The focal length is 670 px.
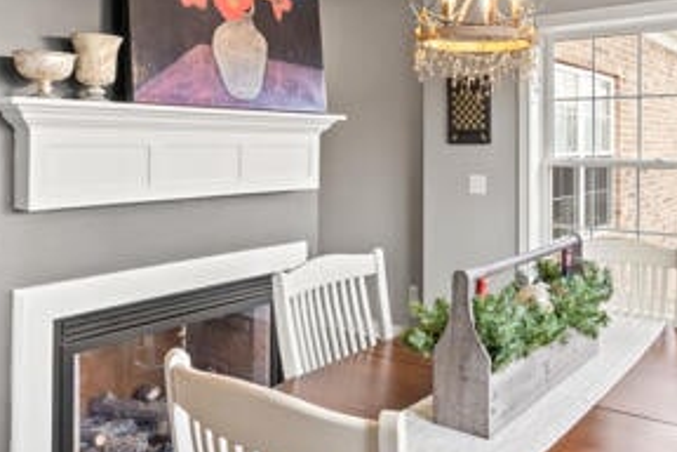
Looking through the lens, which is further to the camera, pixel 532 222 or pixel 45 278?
pixel 532 222

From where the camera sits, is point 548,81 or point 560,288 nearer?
point 560,288

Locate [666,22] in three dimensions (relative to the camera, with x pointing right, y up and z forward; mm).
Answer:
(1675, 1035, 3145)

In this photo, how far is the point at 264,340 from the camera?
298 centimetres

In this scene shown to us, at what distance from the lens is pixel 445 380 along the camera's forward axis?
5.18 ft

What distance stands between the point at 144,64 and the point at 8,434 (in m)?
1.18

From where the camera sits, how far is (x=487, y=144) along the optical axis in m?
3.82

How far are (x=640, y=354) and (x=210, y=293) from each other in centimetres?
155

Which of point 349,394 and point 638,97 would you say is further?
point 638,97

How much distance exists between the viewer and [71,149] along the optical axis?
2.13m

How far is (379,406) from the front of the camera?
173 cm

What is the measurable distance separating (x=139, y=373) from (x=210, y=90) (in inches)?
42.0

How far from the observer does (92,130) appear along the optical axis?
2.16m

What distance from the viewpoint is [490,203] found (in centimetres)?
385

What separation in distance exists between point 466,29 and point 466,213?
2294mm

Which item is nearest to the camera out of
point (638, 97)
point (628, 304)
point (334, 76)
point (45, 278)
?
point (45, 278)

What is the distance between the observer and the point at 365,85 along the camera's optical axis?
15.2 feet

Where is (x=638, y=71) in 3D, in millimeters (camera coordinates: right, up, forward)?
(1587, 811, 3302)

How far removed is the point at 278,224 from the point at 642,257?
4.98 feet

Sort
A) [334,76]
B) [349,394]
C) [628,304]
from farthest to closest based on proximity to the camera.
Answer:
[334,76] → [628,304] → [349,394]

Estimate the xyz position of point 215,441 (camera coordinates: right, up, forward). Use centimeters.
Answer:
(-19, -33, 113)

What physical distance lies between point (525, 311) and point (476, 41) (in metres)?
0.75

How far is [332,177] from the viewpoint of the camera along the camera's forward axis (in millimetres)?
4948
